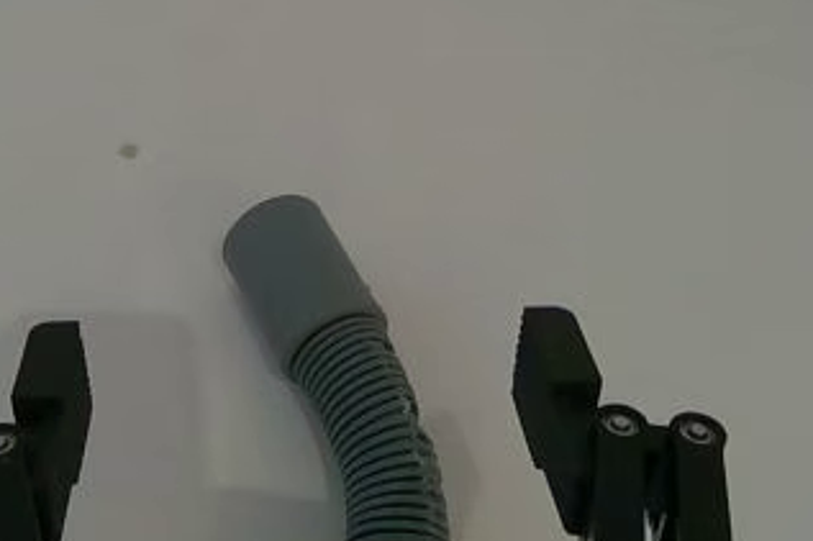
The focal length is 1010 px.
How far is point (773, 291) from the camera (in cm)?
25.3
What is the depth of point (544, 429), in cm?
16.4
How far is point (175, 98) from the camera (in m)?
0.288
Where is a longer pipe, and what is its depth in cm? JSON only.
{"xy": [380, 437], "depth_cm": 19.8}
